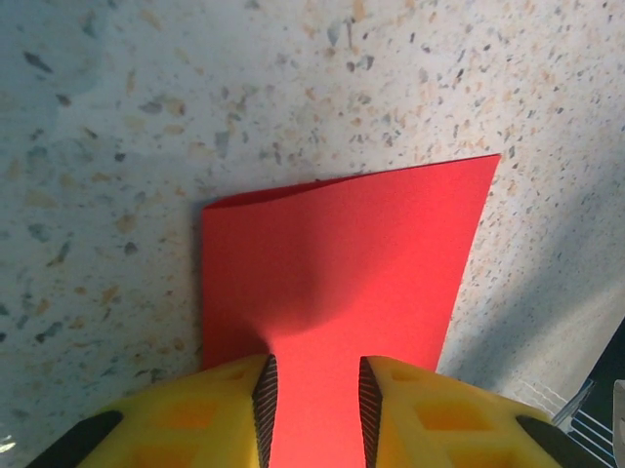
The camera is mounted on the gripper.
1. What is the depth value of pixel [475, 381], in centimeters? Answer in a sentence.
The camera sees pixel [475, 381] at a depth of 20.9 cm.
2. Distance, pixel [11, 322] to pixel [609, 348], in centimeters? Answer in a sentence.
Pixel [609, 348] lies at a distance from pixel [11, 322] of about 74.2 cm.
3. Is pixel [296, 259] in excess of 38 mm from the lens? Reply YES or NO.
YES
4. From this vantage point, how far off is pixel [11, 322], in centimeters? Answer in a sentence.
Pixel [11, 322] has a depth from the camera of 5.5 cm.
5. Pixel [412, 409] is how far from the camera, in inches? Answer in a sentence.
Pixel [412, 409] has a depth from the camera of 2.6 in.
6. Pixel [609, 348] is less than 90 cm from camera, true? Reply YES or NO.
YES
